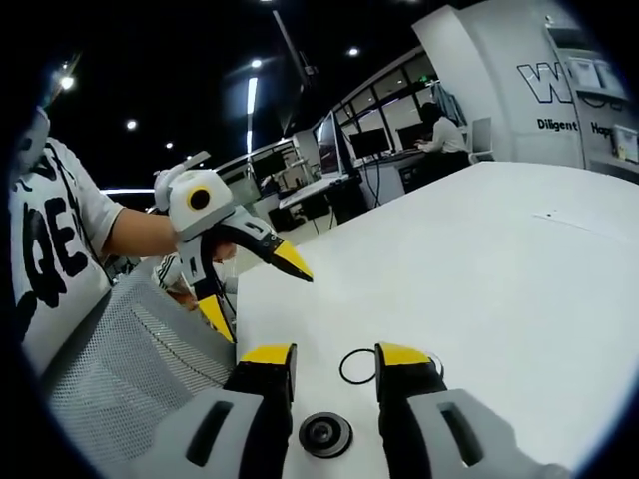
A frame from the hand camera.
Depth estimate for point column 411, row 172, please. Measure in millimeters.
approx. 1905 mm
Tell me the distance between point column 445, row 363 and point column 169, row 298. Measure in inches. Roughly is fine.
approx. 14 in
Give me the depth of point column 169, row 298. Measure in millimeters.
approx. 241 mm
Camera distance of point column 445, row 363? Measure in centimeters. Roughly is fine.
approx. 15 cm
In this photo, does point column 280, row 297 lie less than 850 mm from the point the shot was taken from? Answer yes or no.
yes
